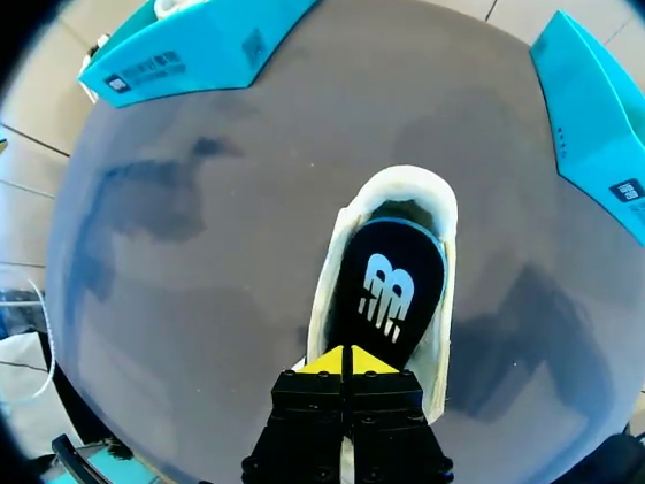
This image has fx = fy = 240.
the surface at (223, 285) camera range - 22.3 centimetres
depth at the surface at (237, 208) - 23.1 centimetres
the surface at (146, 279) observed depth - 23.8 centimetres
